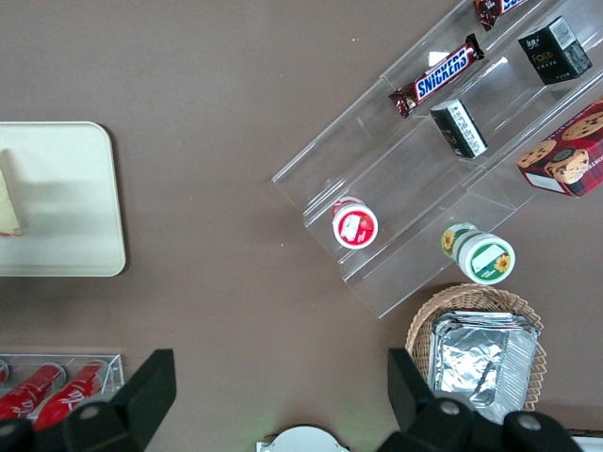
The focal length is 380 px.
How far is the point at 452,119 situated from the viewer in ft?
1.372

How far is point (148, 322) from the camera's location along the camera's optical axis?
0.658 meters

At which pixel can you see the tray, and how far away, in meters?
(66,198), 0.607 meters

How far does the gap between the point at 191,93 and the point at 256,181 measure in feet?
0.527

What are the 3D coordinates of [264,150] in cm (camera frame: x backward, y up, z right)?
(-57.8, 11.3, -6.7)

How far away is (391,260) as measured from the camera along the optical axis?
1.931 ft

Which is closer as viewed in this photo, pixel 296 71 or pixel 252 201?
pixel 296 71

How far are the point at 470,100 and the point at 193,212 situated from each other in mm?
456

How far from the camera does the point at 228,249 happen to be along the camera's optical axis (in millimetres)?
619

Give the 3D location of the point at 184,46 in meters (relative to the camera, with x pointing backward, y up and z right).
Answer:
(-0.544, 0.256, -0.178)

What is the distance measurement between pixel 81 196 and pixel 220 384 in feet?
1.321

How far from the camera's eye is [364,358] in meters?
0.663

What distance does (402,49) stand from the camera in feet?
1.763

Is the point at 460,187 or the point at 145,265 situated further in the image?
the point at 145,265

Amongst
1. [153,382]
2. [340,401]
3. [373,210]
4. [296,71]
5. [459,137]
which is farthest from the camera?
[340,401]

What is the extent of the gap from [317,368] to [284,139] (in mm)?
405

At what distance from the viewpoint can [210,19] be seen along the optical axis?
534mm

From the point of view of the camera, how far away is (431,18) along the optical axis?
1.733 feet

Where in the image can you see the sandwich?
(8,203)
